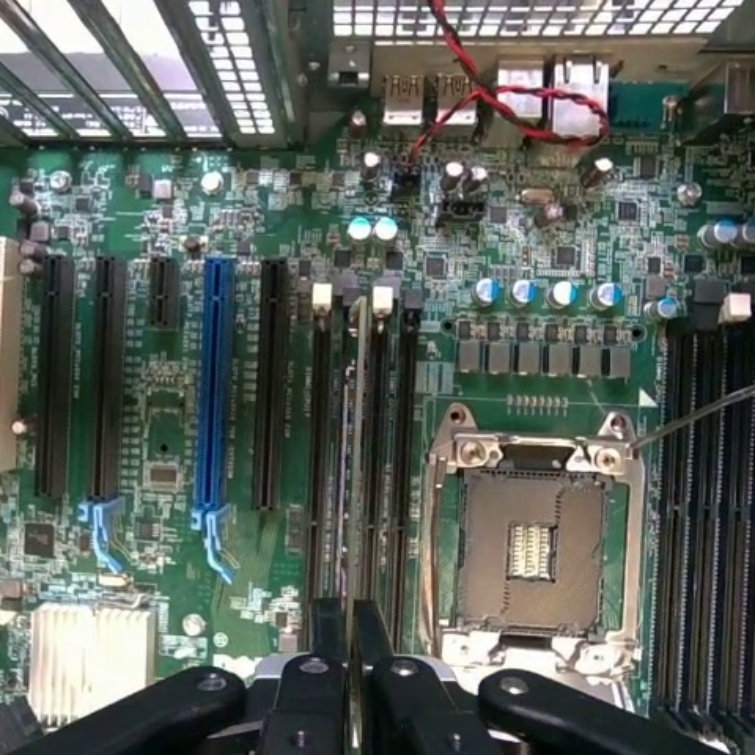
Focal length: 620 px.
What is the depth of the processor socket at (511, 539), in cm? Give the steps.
Real size ≈ 7.8 cm
Edge pixels: (420, 535), (642, 546)
Apparent size = √((642 - 420)² + (546 - 535)²) = 222 px
Depth = focal length · real size / apparent size = 620 · 7.8 / 222 = 21.8 cm
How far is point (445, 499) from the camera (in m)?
0.224
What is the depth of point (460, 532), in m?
0.223
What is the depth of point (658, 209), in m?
0.219
